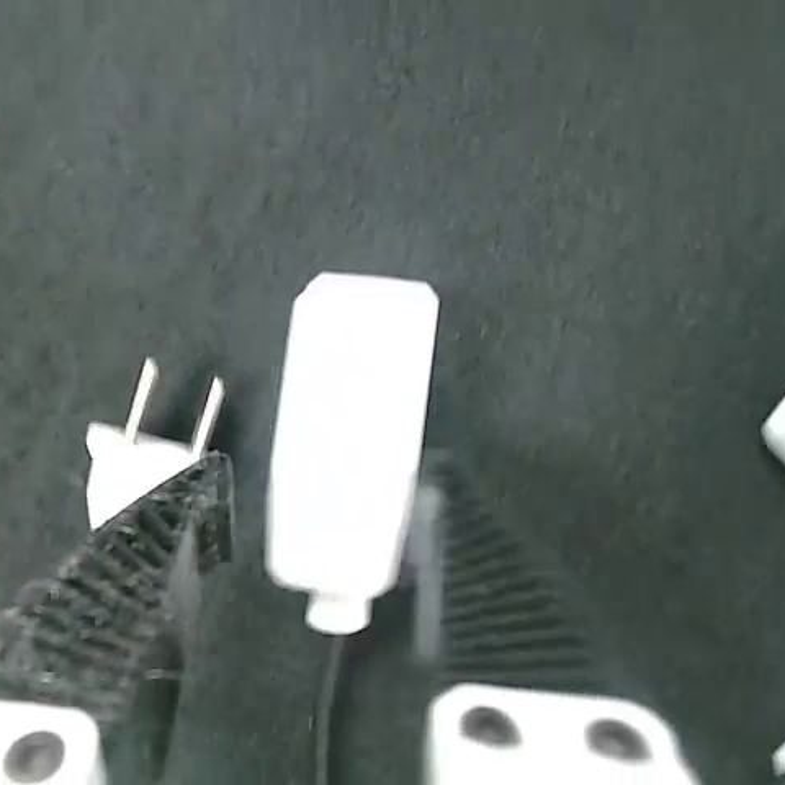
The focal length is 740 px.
What is the longest measurement of the white plug at pixel (358,355), in mm? Return JSON.
Answer:
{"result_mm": 62}
Let me know the depth of the white plug at pixel (358,355). [mm] Return JSON.
Answer:
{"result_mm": 123}
Does a 40 mm opening suffice to grasp the white plug at pixel (358,355) across its width? Return JSON.
Answer:
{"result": true}
